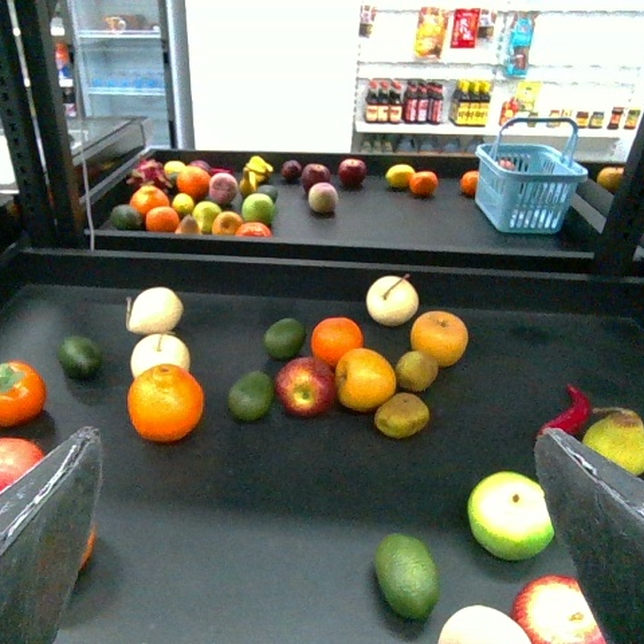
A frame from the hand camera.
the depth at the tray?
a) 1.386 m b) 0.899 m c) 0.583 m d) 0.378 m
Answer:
c) 0.583 m
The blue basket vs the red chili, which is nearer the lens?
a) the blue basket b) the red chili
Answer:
b) the red chili
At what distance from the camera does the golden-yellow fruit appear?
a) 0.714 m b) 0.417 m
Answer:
a) 0.714 m
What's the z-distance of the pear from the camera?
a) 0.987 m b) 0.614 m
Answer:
b) 0.614 m
